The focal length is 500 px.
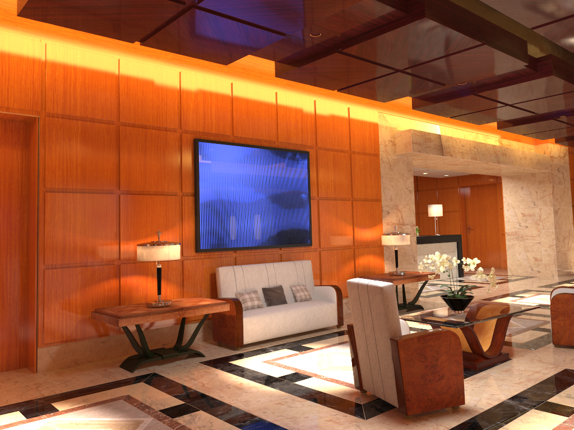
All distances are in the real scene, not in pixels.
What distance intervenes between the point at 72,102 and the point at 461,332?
185 inches

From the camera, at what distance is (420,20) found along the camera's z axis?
4.61 m

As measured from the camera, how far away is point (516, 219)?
538 inches

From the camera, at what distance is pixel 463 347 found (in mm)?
4903

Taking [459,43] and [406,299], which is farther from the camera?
[406,299]

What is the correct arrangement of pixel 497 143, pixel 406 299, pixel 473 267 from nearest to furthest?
1. pixel 473 267
2. pixel 406 299
3. pixel 497 143

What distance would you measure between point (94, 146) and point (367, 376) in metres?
3.77

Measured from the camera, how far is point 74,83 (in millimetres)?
5451

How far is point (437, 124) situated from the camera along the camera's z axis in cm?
1025

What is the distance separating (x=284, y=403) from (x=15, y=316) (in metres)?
3.15

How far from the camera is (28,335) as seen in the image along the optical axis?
522cm

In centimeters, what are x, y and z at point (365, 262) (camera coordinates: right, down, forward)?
(132, 115, 840)

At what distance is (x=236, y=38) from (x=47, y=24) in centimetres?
213

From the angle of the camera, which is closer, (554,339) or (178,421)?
(178,421)

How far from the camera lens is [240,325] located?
5.76 metres

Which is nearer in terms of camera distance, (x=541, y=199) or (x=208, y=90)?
(x=208, y=90)

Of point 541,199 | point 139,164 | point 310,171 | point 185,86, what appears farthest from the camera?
point 541,199

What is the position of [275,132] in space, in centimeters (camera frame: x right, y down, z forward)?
(-17, -92, 730)

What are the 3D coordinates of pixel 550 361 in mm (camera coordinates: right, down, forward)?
(2615, 1651, 4926)

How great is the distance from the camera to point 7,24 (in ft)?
16.7

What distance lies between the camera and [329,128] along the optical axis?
808 cm

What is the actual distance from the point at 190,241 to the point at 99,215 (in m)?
1.19

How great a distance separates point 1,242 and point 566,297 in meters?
6.07
